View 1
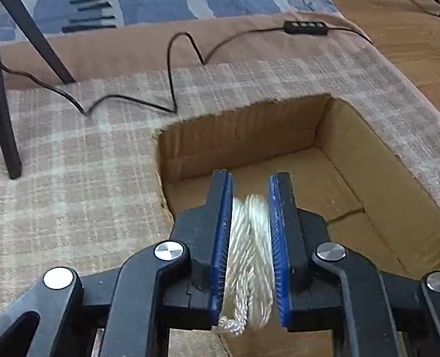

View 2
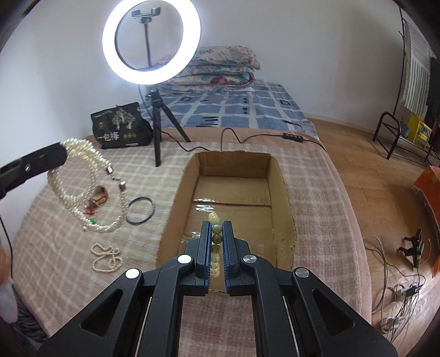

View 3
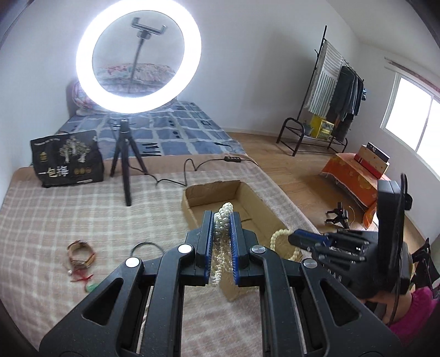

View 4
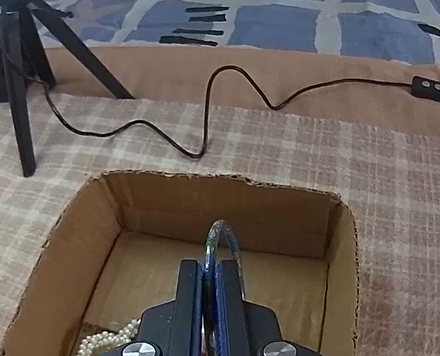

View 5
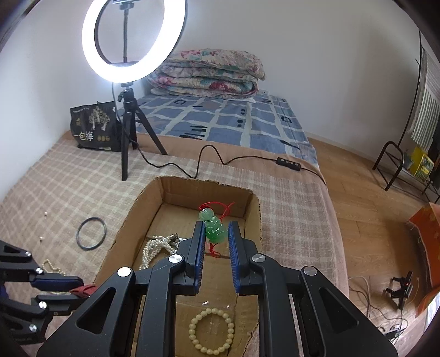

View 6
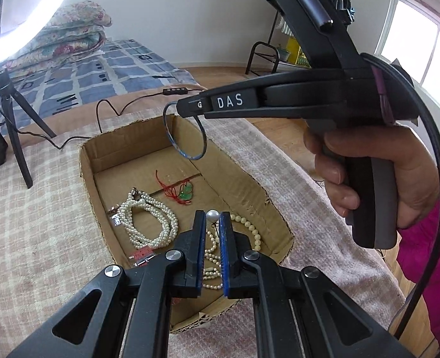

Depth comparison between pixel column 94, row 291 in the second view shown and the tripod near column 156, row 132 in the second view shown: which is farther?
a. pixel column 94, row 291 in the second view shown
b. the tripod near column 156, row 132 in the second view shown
b
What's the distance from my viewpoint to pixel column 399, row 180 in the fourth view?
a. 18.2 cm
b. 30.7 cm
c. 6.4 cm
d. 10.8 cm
b
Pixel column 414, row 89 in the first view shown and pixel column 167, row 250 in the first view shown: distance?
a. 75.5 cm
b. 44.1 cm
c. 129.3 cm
b
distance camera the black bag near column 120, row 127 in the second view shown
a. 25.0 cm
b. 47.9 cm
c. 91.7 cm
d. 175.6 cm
b
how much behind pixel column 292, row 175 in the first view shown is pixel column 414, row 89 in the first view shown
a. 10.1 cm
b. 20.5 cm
a
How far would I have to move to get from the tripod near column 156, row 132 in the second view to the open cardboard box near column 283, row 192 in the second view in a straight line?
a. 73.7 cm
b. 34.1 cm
b
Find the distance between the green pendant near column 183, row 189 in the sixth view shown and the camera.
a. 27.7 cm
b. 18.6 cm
a
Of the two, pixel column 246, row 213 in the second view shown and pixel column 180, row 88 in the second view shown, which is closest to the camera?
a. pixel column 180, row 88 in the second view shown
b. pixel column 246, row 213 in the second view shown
b
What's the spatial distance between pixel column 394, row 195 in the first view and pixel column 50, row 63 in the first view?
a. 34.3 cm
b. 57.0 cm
a
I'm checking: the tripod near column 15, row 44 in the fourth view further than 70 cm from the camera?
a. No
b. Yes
a
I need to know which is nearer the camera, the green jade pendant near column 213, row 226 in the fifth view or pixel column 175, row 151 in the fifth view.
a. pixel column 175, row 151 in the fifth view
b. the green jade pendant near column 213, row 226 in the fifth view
b
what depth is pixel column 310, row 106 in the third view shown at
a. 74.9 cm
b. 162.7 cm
b
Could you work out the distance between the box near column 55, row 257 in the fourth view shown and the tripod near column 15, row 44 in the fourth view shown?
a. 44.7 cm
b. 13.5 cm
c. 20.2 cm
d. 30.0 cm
c
